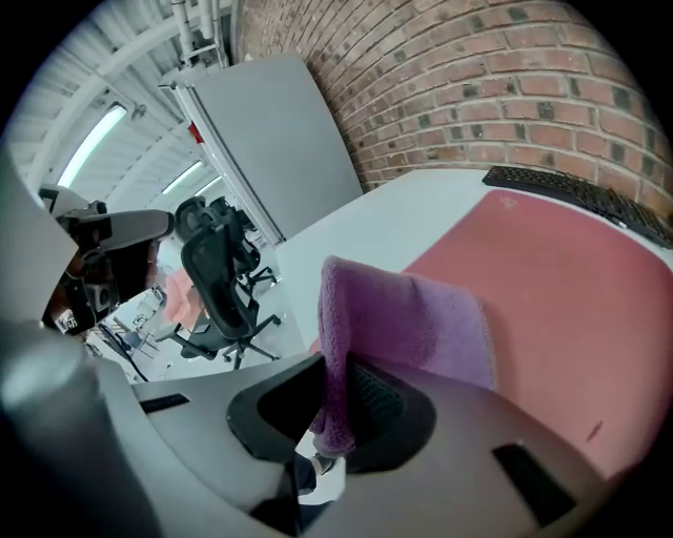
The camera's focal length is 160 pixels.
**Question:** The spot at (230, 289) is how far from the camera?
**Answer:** 81.6 cm

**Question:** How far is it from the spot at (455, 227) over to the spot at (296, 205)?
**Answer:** 64.3 cm

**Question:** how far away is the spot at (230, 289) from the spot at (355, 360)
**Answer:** 96.1 cm

